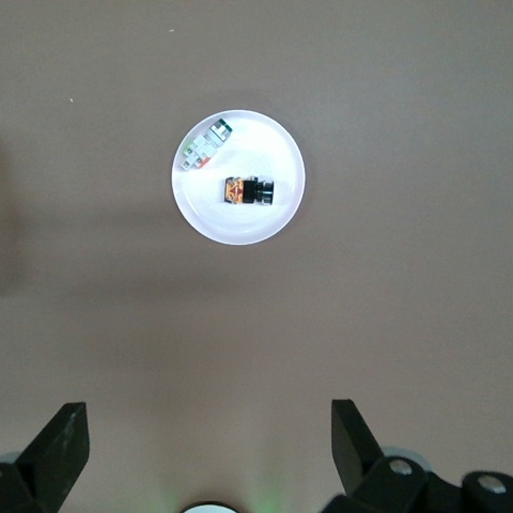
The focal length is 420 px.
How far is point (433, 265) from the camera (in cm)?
60.7
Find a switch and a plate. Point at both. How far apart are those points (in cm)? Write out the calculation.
Switch: at (247, 190), depth ≈ 56.4 cm
Plate: at (245, 230), depth ≈ 60.2 cm
Difference in the image plane ≈ 5.1 cm
Depth difference = 60.2 − 56.4 = 3.8 cm
Total distance = √(difference in the image plane² + depth difference²) = √(5.1² + 3.8²) = 6.4 cm
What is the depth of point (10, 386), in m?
0.69
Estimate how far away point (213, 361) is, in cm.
65.8
